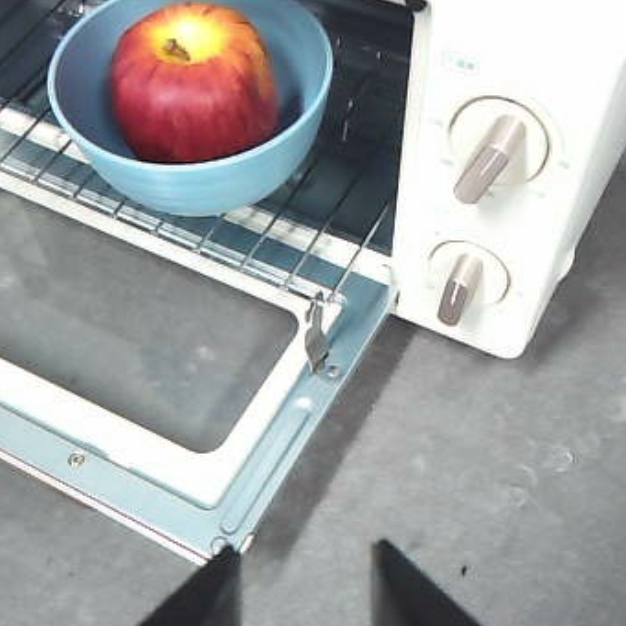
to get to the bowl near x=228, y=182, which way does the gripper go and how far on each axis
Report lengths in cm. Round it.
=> left 3, then up 2, then forward 24
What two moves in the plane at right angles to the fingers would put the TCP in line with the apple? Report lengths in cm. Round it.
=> left 5, then up 6
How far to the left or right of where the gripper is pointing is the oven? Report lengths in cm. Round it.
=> left 8
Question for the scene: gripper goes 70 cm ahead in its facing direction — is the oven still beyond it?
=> no
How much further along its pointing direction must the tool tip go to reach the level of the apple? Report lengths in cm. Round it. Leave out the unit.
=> 25
